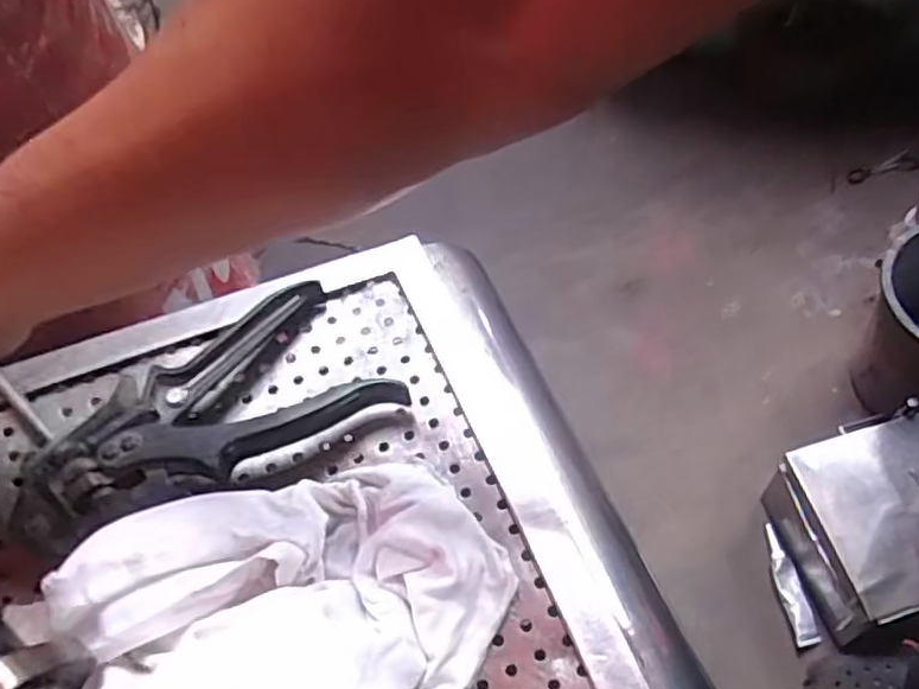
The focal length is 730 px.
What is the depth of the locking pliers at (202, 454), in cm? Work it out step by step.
Edge pixels: (45, 561), (396, 382)
True size across the line of sight ≈ 22.4 cm
Size in pixels = √((396 - 45)² + (561 - 382)²) = 394 px
Distance from the camera = focal length × true size / size in pixels = 730 × 22.4 / 394 = 41.5 cm
